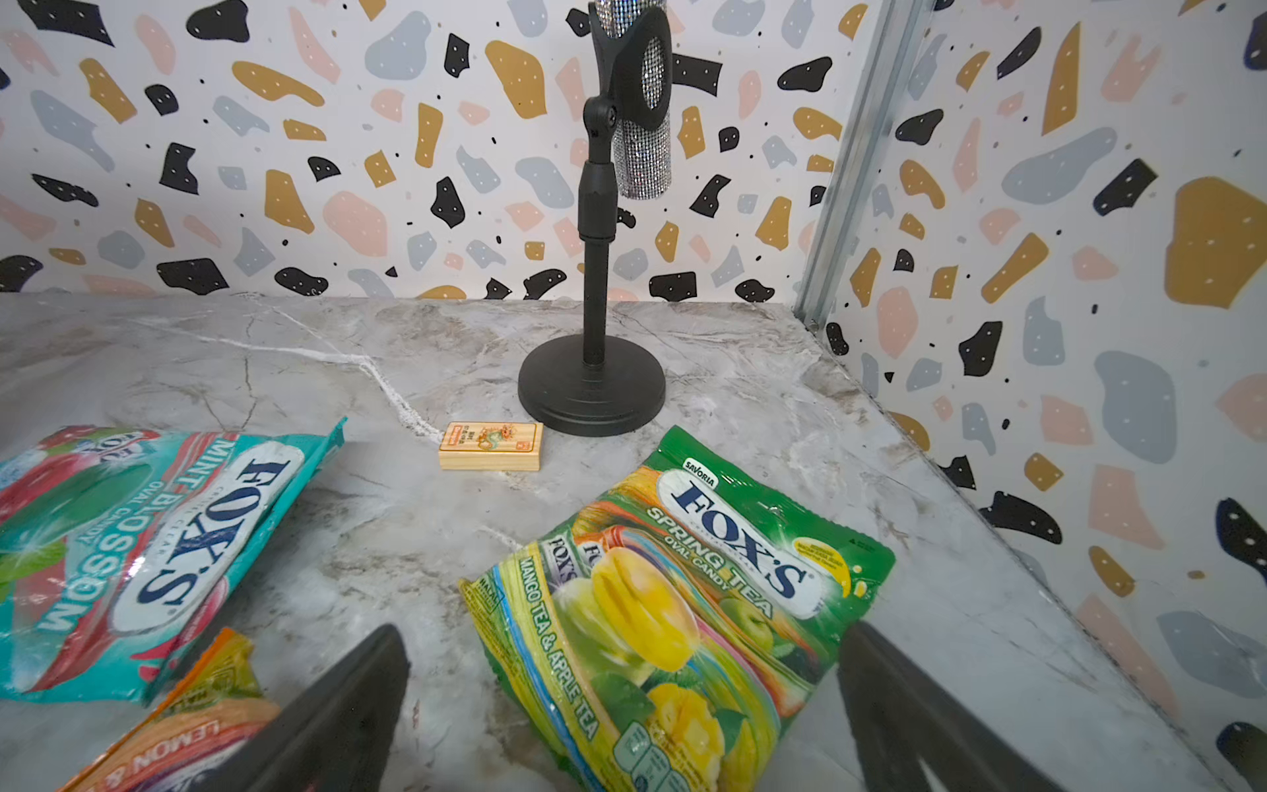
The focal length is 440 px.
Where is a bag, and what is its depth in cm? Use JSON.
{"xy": [662, 625], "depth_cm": 17.4}
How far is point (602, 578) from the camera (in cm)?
18.6
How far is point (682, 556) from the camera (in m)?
0.206
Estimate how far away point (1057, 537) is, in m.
0.291
